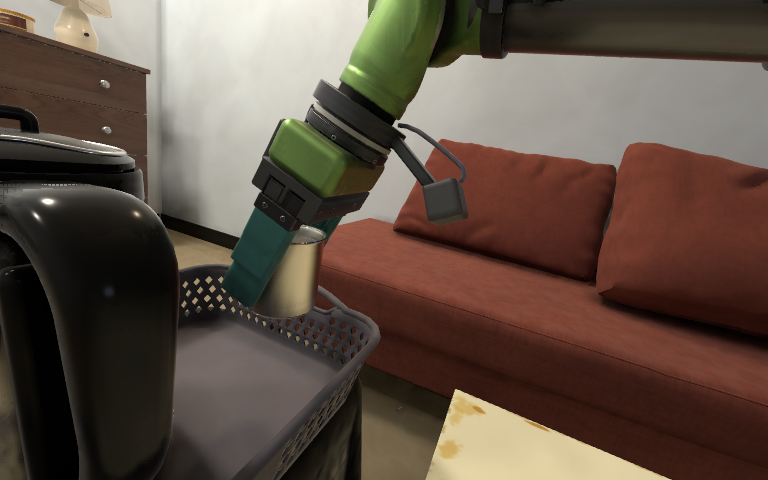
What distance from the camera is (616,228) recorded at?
88.0 cm

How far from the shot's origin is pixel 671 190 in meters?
0.819

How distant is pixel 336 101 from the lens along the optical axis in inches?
7.52

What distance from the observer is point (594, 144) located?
1223 mm

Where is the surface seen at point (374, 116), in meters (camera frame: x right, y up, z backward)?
(-0.006, 0.076, -0.192)

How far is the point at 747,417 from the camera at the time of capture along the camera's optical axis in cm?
54.0

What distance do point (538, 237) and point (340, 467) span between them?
969 millimetres

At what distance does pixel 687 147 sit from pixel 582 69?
46.4 cm

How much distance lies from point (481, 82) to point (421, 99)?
26.5cm

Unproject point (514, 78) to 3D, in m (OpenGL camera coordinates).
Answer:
(0.535, 0.662, -1.287)

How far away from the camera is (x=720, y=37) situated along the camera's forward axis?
13.5 centimetres

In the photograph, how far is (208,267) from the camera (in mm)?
393

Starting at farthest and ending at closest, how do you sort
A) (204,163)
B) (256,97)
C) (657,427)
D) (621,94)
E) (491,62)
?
(204,163) → (256,97) → (491,62) → (621,94) → (657,427)

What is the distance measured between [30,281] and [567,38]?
0.260 meters

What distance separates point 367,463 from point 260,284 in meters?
0.745

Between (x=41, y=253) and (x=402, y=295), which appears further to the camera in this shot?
(x=402, y=295)

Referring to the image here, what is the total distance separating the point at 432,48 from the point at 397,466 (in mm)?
886

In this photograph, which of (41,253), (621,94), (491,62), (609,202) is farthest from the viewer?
(491,62)

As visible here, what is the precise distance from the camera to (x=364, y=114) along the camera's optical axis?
191 mm

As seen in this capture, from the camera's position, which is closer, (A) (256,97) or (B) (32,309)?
(B) (32,309)

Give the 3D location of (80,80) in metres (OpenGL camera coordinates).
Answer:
(-1.298, 0.682, -1.343)

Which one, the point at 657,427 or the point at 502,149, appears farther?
the point at 502,149

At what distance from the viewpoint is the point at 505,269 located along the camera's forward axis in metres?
1.056
